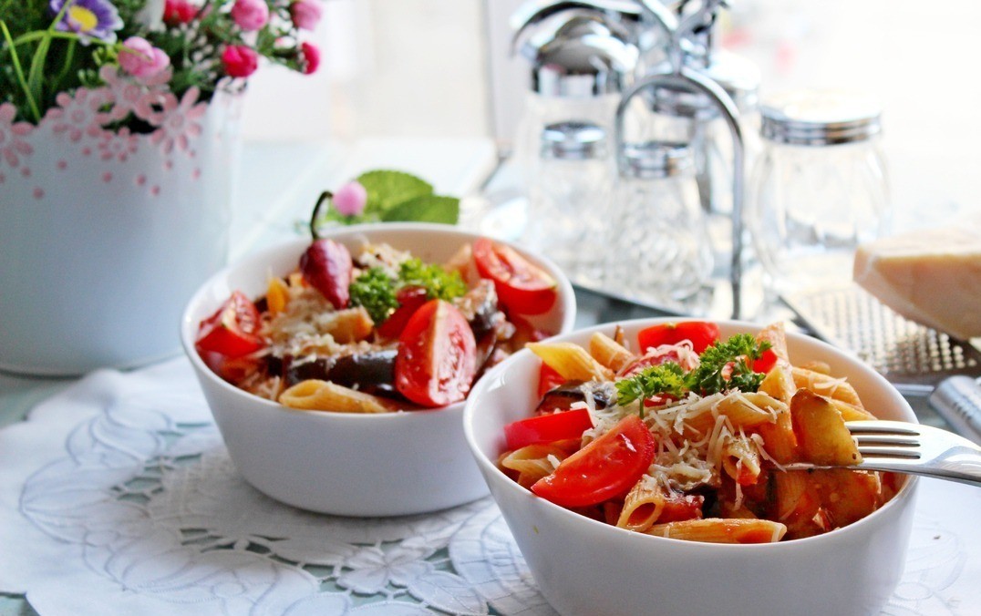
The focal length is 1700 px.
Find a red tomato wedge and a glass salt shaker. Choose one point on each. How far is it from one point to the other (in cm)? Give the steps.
Red tomato wedge: pixel (602, 467), depth ≈ 55.4 cm
Glass salt shaker: pixel (817, 189), depth ≈ 80.8 cm
Gap across the image ≈ 16.1 cm
Depth gap = 80.8 - 55.4 = 25.4 cm
Distance = sqrt(gap across the image^2 + depth gap^2) = sqrt(16.1^2 + 25.4^2) = 30.1 cm
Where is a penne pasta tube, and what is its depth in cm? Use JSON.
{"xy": [722, 530], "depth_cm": 53.2}
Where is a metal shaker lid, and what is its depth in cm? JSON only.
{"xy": [820, 118], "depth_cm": 74.9}
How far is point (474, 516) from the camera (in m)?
0.64
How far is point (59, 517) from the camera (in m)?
0.66
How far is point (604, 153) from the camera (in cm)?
82.3
